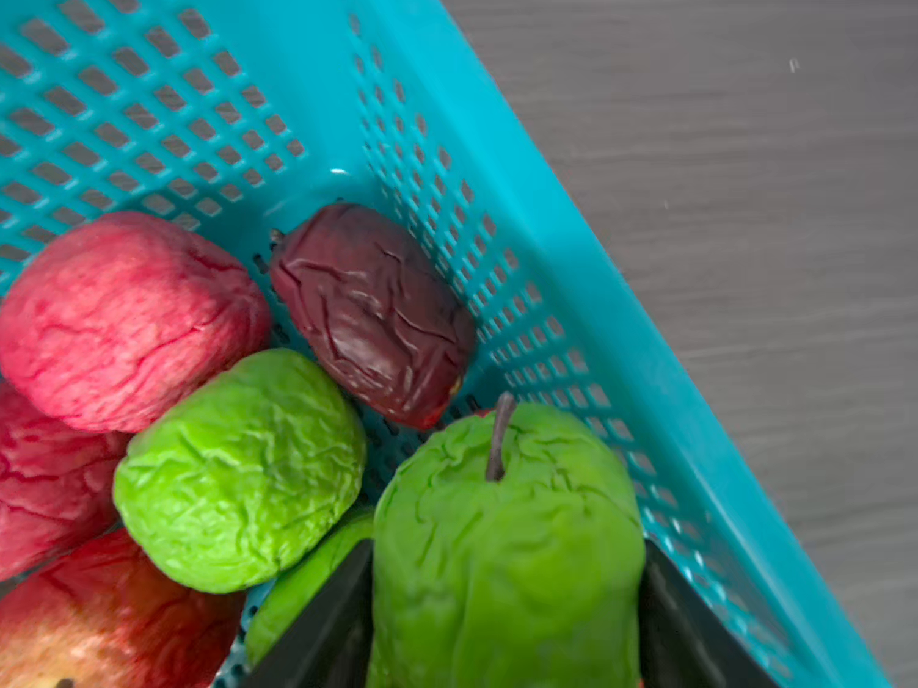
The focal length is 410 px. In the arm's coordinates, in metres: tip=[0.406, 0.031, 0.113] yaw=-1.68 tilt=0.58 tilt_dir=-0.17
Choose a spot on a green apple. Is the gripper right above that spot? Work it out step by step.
Green apple: at (510, 552)
Going straight down, the gripper lands at: (519, 558)
Offset right in the picture: about -0.002 m
Offset up in the picture: about 0.011 m
Picture right, in the arm's axes = (cos(yaw), sin(yaw)) = (cos(-1.68), sin(-1.68)) = (-0.109, -0.994)
Picture up, in the arm's axes = (-sin(yaw), cos(yaw)) = (0.994, -0.109)
Move = offset right * picture right + offset up * picture up = -0.002 * (-0.109, -0.994) + 0.011 * (0.994, -0.109) = (0.011, 0.001) m
Goal = tip + move = (0.406, 0.031) + (0.011, 0.001) = (0.417, 0.032) m
Distance to move = sqrt(0.011^2 + 0.001^2) = 0.011 m
Lined up (within 0.02 m)? 0.011 < 0.02, so yes
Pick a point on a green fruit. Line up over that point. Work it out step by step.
Green fruit: at (237, 480)
Going straight down, the gripper lands at: (519, 558)
Offset right in the picture: about -0.082 m
Offset up in the picture: about 0.009 m
Picture right, in the arm's axes = (cos(yaw), sin(yaw)) = (cos(-1.68), sin(-1.68)) = (-0.109, -0.994)
Picture up, in the arm's axes = (-sin(yaw), cos(yaw)) = (0.994, -0.109)
Move = offset right * picture right + offset up * picture up = -0.082 * (-0.109, -0.994) + 0.009 * (0.994, -0.109) = (0.018, 0.081) m
Goal = tip + move = (0.406, 0.031) + (0.018, 0.081) = (0.424, 0.112) m
Distance to move = sqrt(0.018^2 + 0.081^2) = 0.083 m
Already lined up (within 0.02 m)? 0.083 >= 0.02, so no
